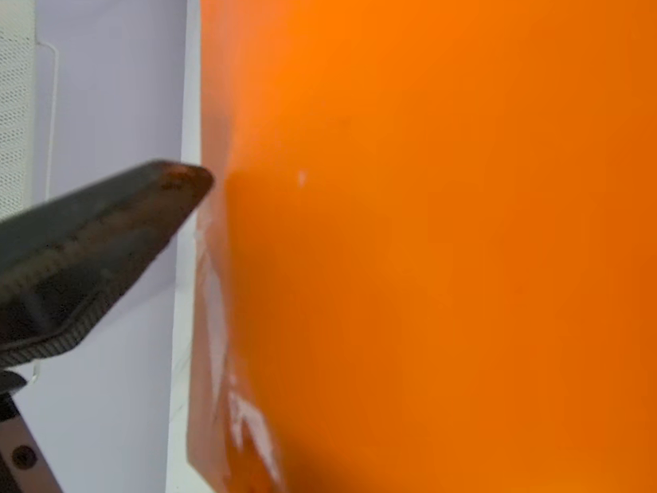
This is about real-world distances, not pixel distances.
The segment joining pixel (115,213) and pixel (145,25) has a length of 24.8 inches.
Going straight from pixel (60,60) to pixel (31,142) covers 5.7 inches.
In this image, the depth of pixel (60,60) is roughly 24.4 inches.
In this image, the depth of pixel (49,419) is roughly 23.4 inches.
